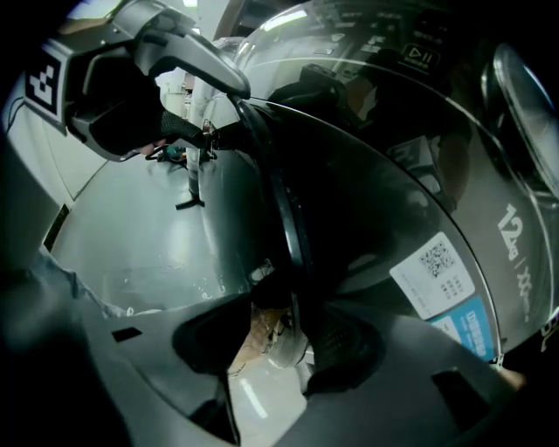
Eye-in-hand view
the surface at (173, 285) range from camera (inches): 20.4
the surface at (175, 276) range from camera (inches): 21.5
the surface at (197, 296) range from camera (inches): 20.8
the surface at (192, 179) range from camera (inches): 31.2
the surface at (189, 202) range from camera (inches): 33.2
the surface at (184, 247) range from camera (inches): 25.6
